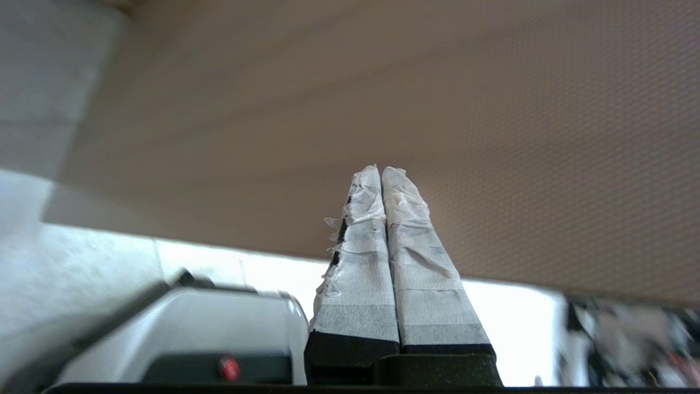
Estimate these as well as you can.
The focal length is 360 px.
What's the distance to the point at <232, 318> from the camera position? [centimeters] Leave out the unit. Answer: 58.5
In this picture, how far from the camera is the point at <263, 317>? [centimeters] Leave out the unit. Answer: 63.0
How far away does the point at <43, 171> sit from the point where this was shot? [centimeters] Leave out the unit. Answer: 61.2
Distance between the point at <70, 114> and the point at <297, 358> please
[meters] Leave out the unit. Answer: 0.614
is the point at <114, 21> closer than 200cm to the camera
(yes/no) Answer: Yes
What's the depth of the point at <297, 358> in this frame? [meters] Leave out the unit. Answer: 0.678
